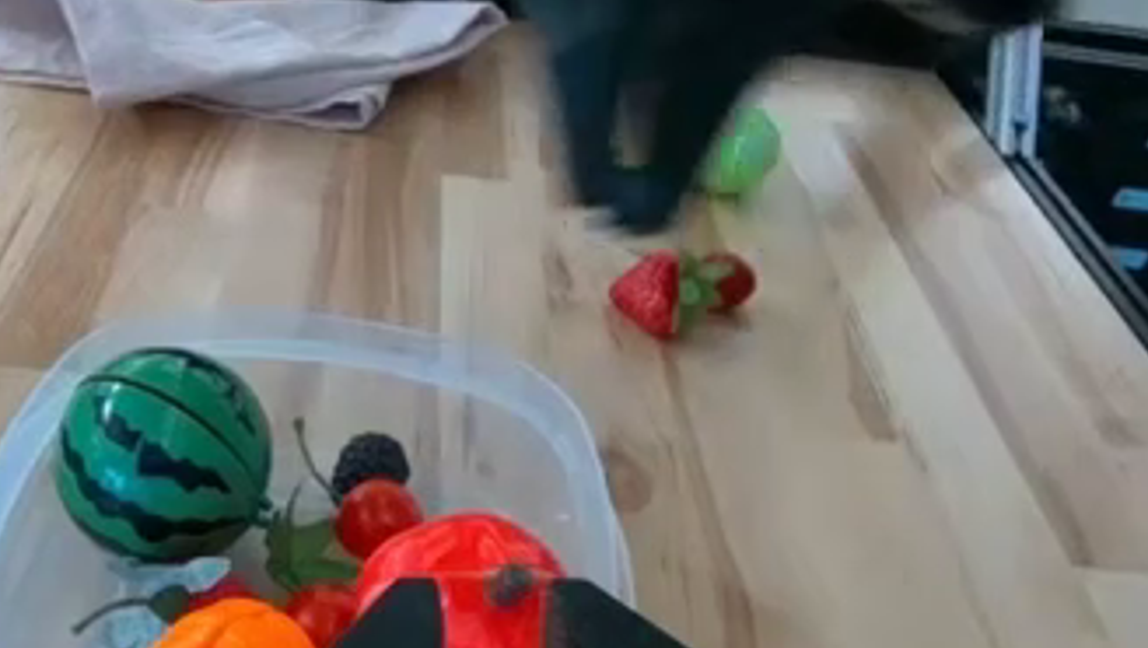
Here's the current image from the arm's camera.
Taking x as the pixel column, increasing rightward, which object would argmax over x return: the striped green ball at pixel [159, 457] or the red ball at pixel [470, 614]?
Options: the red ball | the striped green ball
the red ball
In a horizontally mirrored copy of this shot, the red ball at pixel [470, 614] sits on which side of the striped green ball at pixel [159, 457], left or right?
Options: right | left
left
